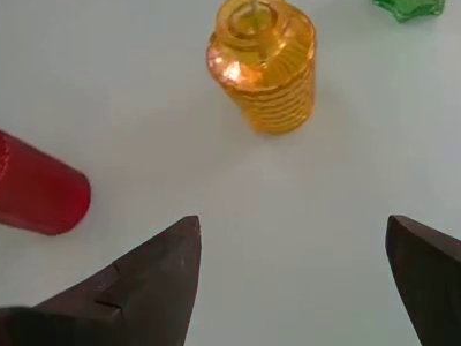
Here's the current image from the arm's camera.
Which side of the yellow vase at [261, 53], right or left, should a spoon go if it must sit between the yellow vase at [261, 53] and the red vase at [1, 183] in the picture?
left

Suppose this picture is shown in a mirrored, selfie-style preview. Does the yellow vase at [261, 53] appear on the left or right side of the red vase at [1, 183]?
left

If a printer prints this photo starting from its bottom edge, which of the red vase at [1, 183] or the yellow vase at [261, 53] gets printed first?
the red vase

